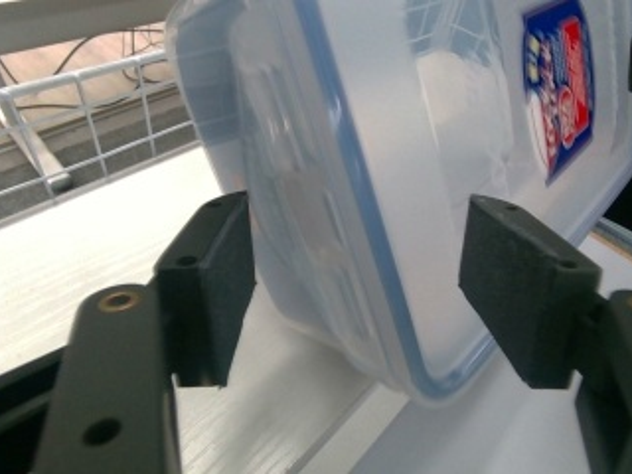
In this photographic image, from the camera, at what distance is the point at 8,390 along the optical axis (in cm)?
6.4

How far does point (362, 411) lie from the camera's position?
32.6 cm

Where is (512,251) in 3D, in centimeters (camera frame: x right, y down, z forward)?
(4.0, 0.3, 8.6)

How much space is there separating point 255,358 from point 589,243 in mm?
422

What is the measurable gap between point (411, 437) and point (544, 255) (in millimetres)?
298

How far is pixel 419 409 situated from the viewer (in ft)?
1.14

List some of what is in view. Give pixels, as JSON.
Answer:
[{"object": "container", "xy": [425, 149]}]

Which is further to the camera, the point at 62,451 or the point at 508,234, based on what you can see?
the point at 508,234

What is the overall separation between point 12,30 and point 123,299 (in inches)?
63.51

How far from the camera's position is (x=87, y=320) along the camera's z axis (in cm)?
6.7

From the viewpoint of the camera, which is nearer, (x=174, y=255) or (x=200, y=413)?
(x=174, y=255)

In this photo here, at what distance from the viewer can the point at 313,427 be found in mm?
314

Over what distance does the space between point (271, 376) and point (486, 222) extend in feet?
0.91

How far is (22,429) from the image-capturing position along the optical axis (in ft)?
0.20

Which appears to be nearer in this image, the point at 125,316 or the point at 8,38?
the point at 125,316

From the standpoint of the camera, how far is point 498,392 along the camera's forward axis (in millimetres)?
367

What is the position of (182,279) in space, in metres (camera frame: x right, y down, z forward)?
(-0.024, 0.008, 0.077)

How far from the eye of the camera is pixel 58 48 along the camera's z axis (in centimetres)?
177.4
